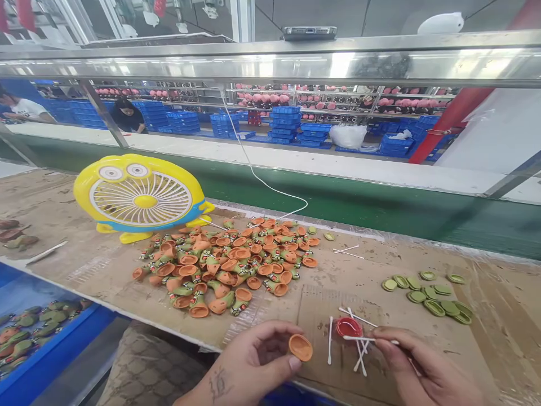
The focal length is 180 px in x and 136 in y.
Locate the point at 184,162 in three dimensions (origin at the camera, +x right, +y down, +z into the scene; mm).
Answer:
(-475, -293, 984)

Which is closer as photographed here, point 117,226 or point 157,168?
point 157,168

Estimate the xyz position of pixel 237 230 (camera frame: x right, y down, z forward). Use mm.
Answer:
(-93, 103, 501)

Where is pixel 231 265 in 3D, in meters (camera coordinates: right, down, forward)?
(-0.080, 0.169, 0.357)

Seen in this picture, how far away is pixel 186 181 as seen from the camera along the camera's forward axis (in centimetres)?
42.6

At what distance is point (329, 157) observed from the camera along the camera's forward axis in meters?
1.112

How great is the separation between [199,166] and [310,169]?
0.595 meters

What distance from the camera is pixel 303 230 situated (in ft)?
1.639

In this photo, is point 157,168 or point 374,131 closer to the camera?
point 157,168

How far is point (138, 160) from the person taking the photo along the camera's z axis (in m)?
0.357

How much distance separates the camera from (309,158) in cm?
109.3

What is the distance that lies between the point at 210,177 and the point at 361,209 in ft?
2.192

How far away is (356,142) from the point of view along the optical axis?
3.420 metres

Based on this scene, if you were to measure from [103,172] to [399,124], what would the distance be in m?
6.712

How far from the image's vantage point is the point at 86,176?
1.162 feet

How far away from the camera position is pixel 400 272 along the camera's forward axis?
1.322 ft

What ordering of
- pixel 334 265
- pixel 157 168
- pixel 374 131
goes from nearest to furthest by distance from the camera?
pixel 157 168 < pixel 334 265 < pixel 374 131

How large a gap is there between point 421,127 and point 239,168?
404.5cm

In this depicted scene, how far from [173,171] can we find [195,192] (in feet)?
0.273

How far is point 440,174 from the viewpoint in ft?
3.159

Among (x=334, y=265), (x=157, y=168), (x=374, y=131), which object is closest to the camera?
(x=157, y=168)

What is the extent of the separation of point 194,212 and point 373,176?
843mm
